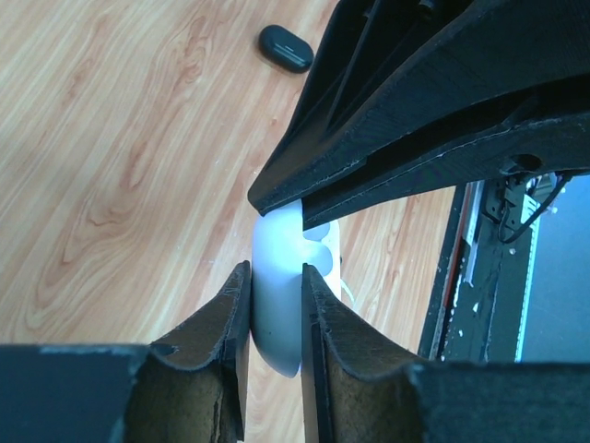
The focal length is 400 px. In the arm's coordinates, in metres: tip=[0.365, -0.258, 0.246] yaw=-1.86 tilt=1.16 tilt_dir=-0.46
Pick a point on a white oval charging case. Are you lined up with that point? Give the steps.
White oval charging case: at (286, 246)
Spot straight below the gripper: (277, 272)
Offset right in the image ≈ -0.004 m
Offset up in the image ≈ 0.006 m
Image right, in the arm's axes = (cos(yaw), sin(yaw)) = (cos(-1.86), sin(-1.86)) = (-0.285, -0.958)
Image up, in the arm's axes = (-sin(yaw), cos(yaw)) = (0.958, -0.285)
Move = offset right * image right + offset up * image up = -0.004 * (-0.285, -0.958) + 0.006 * (0.958, -0.285) = (0.007, 0.002) m
Goal = tip + move = (0.365, -0.258) + (0.007, 0.002) = (0.372, -0.256) m
Distance to move = sqrt(0.007^2 + 0.002^2) = 0.007 m
Lined up (within 0.02 m)? 0.007 < 0.02, so yes
